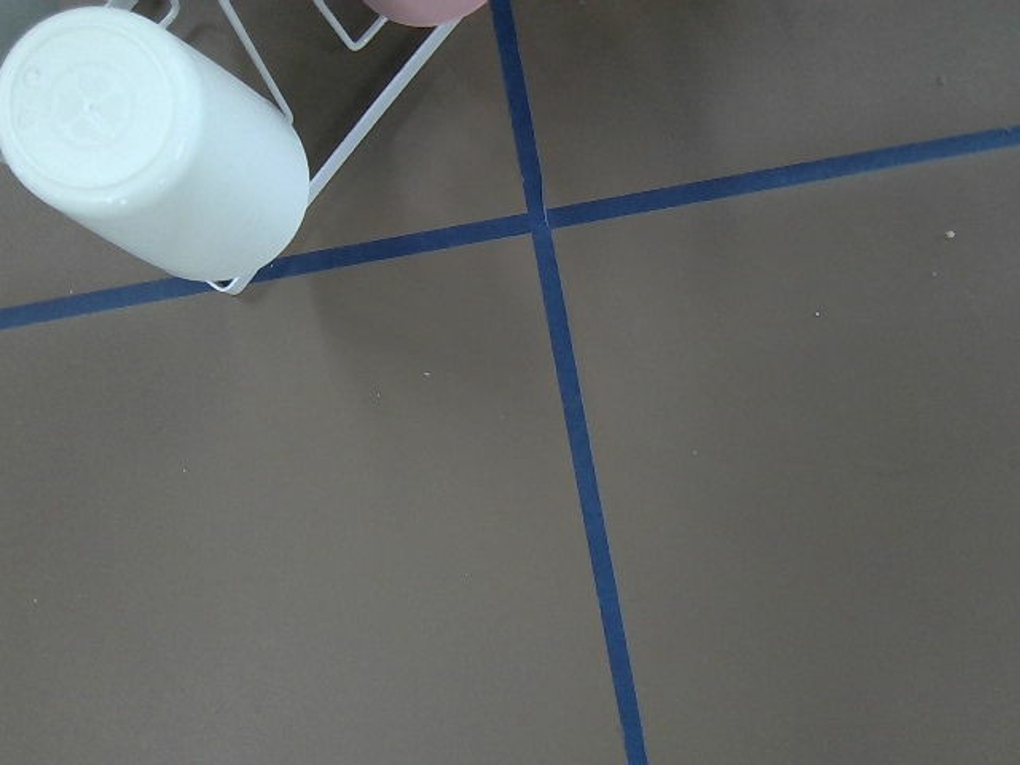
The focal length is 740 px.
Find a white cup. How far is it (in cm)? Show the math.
Pixel: (125, 128)
Opposite edges: (94, 230), (208, 59)
Span in the image = sqrt((208 - 94)**2 + (230 - 59)**2) = 206 px
Actual span ~ 6.0 cm
Distance = focal length * actual span / span in the image = 740 * 6.0 / 206 = 21.6 cm
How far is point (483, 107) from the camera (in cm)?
35.8
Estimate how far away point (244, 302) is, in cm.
35.9
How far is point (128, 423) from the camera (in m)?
0.36
